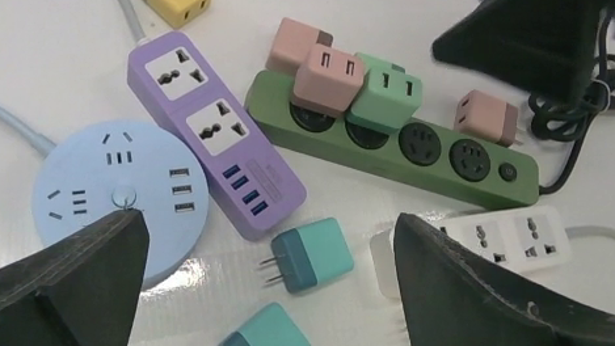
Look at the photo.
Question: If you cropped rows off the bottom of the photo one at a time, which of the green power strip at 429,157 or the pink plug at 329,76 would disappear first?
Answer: The green power strip.

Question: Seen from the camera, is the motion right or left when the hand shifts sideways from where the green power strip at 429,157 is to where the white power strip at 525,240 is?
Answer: Right.

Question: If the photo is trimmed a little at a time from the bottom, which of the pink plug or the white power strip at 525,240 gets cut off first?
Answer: The white power strip.

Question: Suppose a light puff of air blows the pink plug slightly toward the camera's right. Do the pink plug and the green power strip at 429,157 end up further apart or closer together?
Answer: Closer together.

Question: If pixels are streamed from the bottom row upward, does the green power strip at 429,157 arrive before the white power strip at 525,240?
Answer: No.

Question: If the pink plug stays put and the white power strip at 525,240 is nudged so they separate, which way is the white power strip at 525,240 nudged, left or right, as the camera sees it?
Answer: Right.

